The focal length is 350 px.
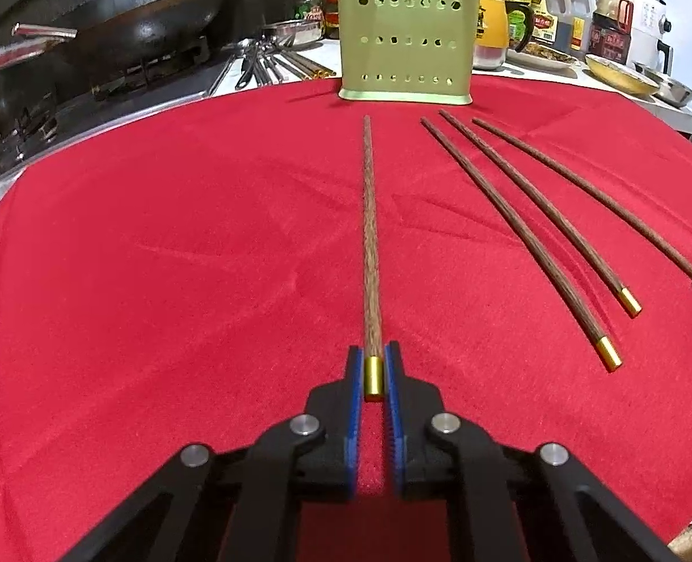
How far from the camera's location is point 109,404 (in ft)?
0.399

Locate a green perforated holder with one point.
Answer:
(405, 39)

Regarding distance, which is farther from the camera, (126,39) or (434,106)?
(126,39)

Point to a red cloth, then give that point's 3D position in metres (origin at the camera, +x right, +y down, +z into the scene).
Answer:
(144, 289), at (-0.108, 0.005, 0.165)

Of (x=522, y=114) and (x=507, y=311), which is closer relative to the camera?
(x=507, y=311)

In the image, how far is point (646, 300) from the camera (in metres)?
0.139

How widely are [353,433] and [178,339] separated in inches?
4.14

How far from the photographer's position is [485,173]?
0.719 feet

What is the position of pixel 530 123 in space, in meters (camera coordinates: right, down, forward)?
(0.179, -0.155, 0.284)

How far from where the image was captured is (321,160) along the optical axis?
0.781 feet

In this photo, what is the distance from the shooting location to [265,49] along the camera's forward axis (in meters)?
0.558

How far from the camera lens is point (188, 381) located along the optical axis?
13.0 cm

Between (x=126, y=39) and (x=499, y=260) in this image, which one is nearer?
(x=499, y=260)

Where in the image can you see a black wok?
(133,22)

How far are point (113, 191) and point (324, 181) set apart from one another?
18.2 cm

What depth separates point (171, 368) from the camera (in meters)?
0.134

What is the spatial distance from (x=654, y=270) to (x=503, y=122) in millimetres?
201

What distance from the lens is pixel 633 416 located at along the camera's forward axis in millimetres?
101

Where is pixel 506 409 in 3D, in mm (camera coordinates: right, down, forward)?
(59, 48, 115)

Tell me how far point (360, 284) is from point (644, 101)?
2.481ft
